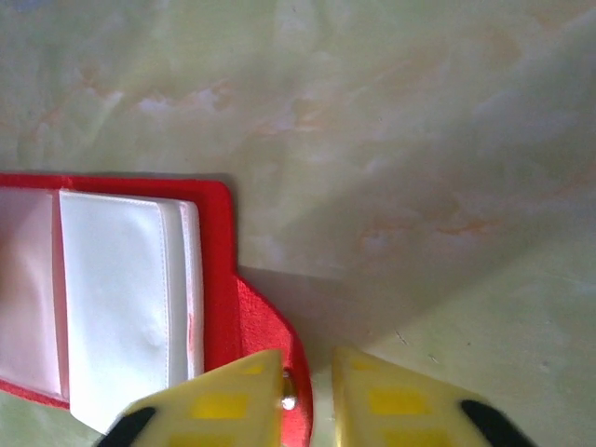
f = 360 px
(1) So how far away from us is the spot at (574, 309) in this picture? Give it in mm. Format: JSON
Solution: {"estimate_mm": 80}
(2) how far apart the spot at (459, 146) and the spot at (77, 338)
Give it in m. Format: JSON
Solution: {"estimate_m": 0.159}
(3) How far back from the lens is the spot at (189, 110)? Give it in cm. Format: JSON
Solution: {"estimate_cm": 12.1}
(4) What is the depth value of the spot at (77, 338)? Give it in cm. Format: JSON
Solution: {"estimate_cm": 14.9}
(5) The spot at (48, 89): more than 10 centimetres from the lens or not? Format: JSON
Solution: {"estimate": true}
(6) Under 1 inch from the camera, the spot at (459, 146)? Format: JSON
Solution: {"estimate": false}
